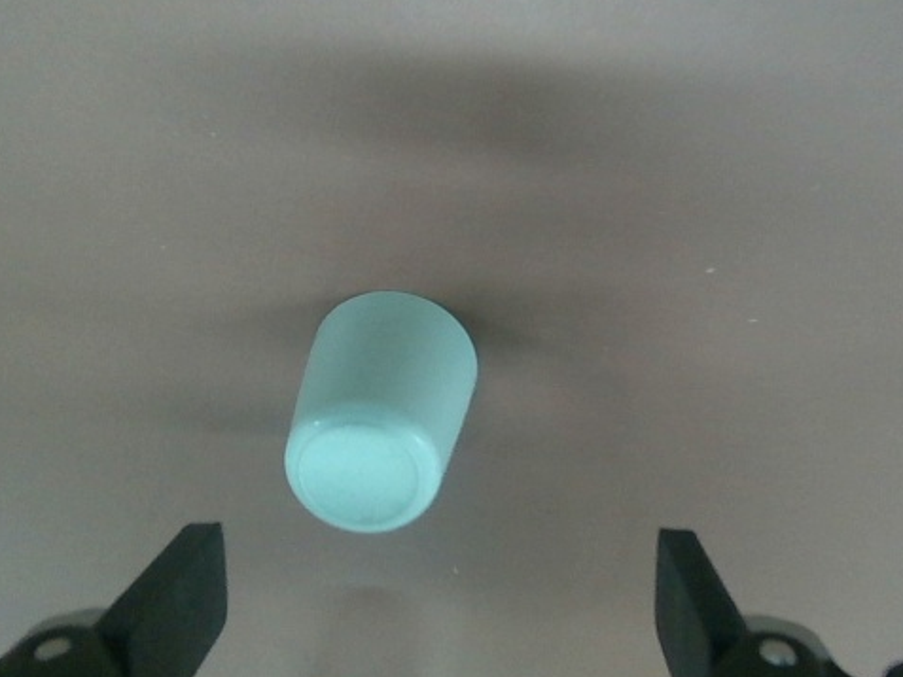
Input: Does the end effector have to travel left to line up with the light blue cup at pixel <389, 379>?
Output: yes
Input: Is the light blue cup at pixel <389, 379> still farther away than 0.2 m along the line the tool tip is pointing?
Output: no
